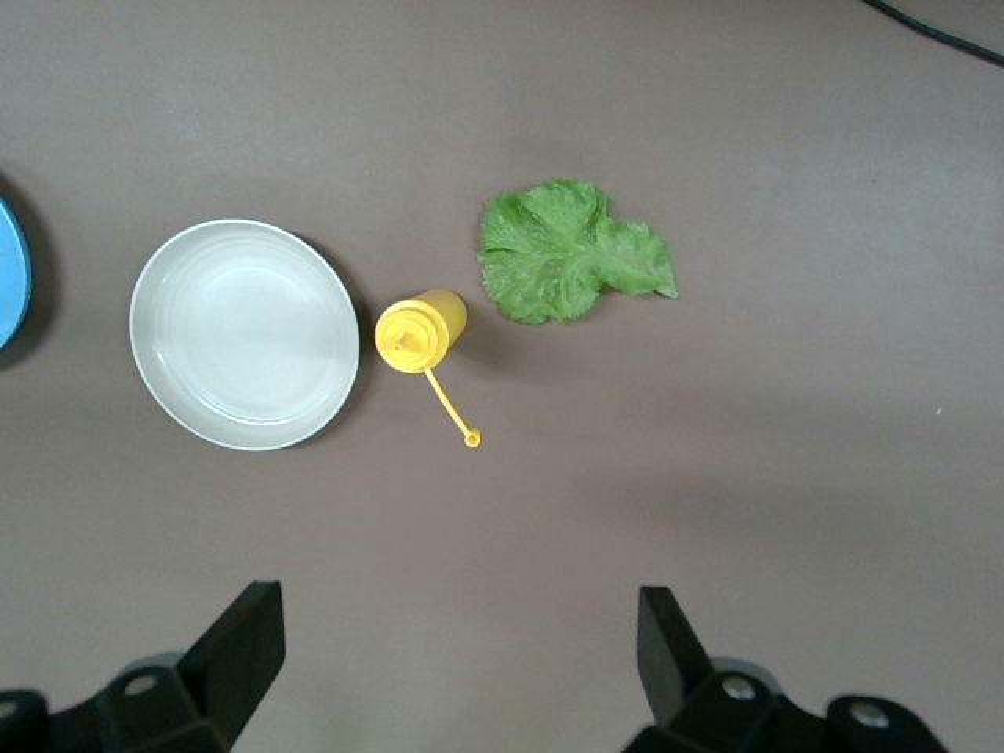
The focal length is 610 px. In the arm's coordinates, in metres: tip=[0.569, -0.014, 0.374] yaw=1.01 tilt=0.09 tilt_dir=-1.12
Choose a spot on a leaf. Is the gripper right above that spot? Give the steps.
Leaf: pixel (552, 243)
Spot straight below the gripper: (509, 365)
Offset right in the picture: about 0.038 m
Offset up in the picture: about 0.104 m
Picture right, in the arm's axes = (cos(yaw), sin(yaw)) = (cos(1.01), sin(1.01)) = (0.532, 0.847)
Picture up, in the arm's axes = (-sin(yaw), cos(yaw)) = (-0.847, 0.532)
Move = offset right * picture right + offset up * picture up = 0.038 * (0.532, 0.847) + 0.104 * (-0.847, 0.532) = (-0.068, 0.088) m
New position = tip + move = (0.569, -0.014) + (-0.068, 0.088) = (0.501, 0.074) m
Length of the move = sqrt((-0.068)^2 + 0.088^2) = 0.111 m
Lined up (within 0.02 m)? 0.111 >= 0.02, so no
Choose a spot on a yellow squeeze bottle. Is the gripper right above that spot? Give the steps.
Yellow squeeze bottle: pixel (419, 328)
Spot straight below the gripper: (509, 365)
Offset right in the picture: about -0.050 m
Offset up in the picture: about 0.049 m
Picture right, in the arm's axes = (cos(yaw), sin(yaw)) = (cos(1.01), sin(1.01)) = (0.532, 0.847)
Picture up, in the arm's axes = (-sin(yaw), cos(yaw)) = (-0.847, 0.532)
Move = offset right * picture right + offset up * picture up = -0.050 * (0.532, 0.847) + 0.049 * (-0.847, 0.532) = (-0.068, -0.016) m
New position = tip + move = (0.569, -0.014) + (-0.068, -0.016) = (0.501, -0.030) m
Length of the move = sqrt((-0.068)^2 + (-0.016)^2) = 0.070 m
Lined up (within 0.02 m)? 0.070 >= 0.02, so no
